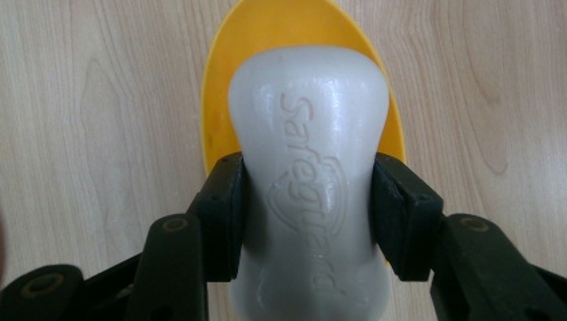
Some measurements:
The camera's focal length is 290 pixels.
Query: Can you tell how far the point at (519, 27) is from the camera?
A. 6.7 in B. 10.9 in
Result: A. 6.7 in
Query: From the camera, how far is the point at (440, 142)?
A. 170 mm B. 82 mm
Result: A. 170 mm
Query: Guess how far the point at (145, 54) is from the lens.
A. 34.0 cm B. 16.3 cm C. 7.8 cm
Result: B. 16.3 cm
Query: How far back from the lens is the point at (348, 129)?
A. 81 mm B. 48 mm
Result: A. 81 mm
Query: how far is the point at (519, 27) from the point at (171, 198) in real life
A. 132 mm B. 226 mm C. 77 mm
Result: B. 226 mm
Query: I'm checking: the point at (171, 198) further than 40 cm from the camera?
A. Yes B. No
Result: B. No
